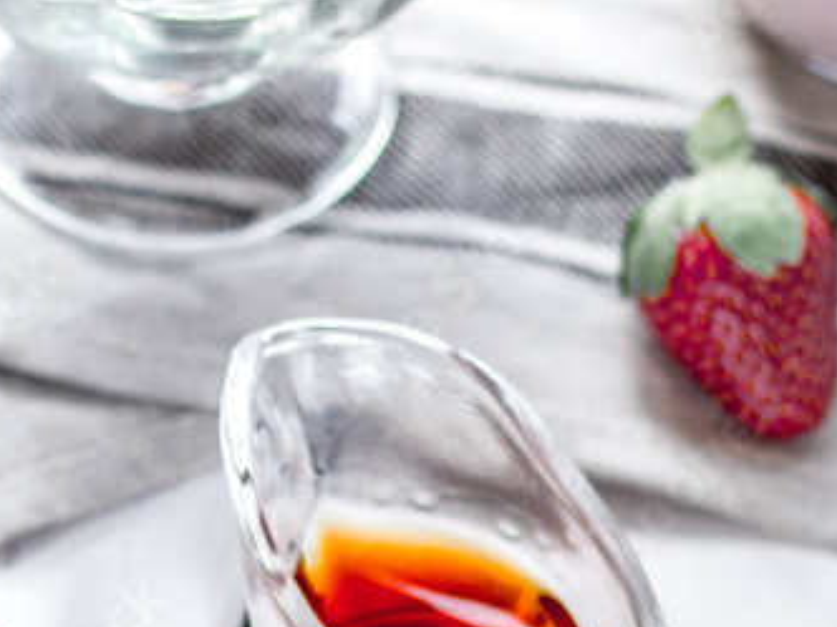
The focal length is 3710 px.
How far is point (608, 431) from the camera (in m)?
0.486
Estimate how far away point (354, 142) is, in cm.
51.5
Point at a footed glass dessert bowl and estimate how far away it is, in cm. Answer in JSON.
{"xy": [187, 51], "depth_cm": 48.1}
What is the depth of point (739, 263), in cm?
47.8
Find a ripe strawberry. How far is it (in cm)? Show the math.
Position in the image: (739, 280)
Opposite edges: (697, 122), (787, 434)
Size in the image = √((787 − 697)² + (434 − 122)²) = 325 px
Actual size ≈ 4.2 cm
Distance from the camera = focal length × actual size ÷ size in the image = 3710 × 4.2 ÷ 325 = 47.9 cm
